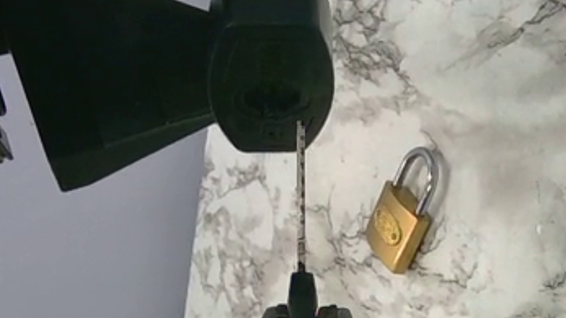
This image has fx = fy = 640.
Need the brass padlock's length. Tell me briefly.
Probably 2.3 in.
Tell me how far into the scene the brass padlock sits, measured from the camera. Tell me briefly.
It's roughly 11.8 in from the lens.
